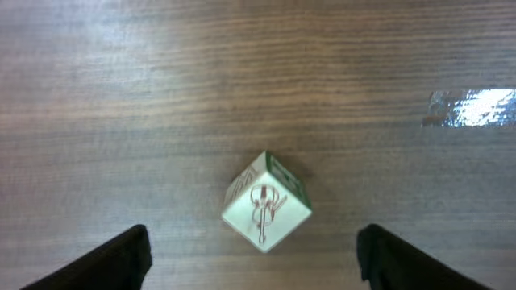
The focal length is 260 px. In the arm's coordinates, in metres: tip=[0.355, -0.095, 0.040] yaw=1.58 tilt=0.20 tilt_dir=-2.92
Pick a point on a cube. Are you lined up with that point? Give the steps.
Cube: pixel (268, 206)
Spot straight below the gripper: (258, 210)
Gap right in the picture ≈ 0.004 m
Gap up in the picture ≈ 0.002 m
Picture right, in the arm's axes = (cos(yaw), sin(yaw)) = (cos(1.58), sin(1.58)) = (-0.009, 1.000)
Picture up, in the arm's axes = (-sin(yaw), cos(yaw)) = (-1.000, -0.009)
Move = gap right × picture right + gap up × picture up = 0.004 × (-0.009, 1.000) + 0.002 × (-1.000, -0.009) = (-0.002, 0.004) m
Goal = tip + move = (0.355, -0.095) + (-0.002, 0.004) = (0.353, -0.091) m
Length of the move = √((-0.002)² + 0.004²) = 0.004 m
Lined up (within 0.02 m)? 0.004 < 0.02, so yes
